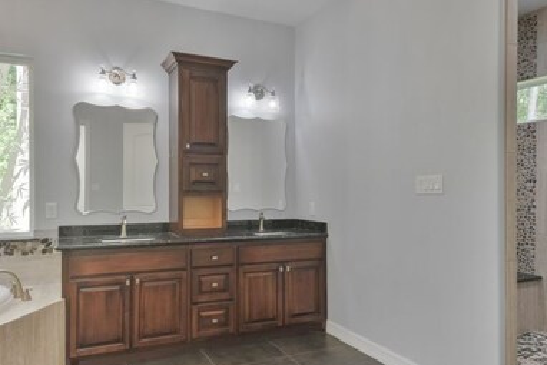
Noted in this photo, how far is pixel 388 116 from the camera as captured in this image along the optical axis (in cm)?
296

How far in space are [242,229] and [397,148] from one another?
165 centimetres

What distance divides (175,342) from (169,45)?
2.53 m

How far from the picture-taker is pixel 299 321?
3479 mm

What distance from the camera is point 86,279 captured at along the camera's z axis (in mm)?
2668

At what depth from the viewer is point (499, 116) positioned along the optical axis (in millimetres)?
2252

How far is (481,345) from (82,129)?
318 cm

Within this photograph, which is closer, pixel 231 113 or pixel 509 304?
pixel 509 304

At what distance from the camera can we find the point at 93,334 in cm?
267

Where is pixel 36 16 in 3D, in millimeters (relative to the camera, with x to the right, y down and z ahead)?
(-1898, -1322, 3055)

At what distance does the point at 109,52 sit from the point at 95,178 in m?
1.08

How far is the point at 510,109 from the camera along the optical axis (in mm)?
2256

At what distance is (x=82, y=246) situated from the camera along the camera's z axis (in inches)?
105

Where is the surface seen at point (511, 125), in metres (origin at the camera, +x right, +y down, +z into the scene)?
(1.26, -0.30, 2.26)

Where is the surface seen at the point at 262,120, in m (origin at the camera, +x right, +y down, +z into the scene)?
(-0.13, -0.61, 4.03)

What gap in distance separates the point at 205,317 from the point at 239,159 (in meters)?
1.54

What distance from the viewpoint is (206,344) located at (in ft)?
10.3

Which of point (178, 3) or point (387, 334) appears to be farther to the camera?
point (178, 3)

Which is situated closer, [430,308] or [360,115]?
[430,308]

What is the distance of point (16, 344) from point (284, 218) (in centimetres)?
256

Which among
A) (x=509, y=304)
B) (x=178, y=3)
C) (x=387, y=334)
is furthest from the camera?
(x=178, y=3)

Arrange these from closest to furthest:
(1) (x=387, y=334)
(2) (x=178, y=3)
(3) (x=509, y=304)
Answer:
(3) (x=509, y=304), (1) (x=387, y=334), (2) (x=178, y=3)

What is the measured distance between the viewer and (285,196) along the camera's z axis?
4.12 meters
